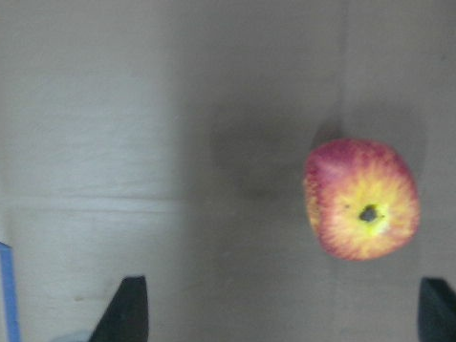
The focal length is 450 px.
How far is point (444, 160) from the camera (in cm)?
29.5
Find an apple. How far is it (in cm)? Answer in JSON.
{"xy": [360, 188], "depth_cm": 23.7}
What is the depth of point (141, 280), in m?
0.136
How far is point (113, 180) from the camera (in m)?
0.304
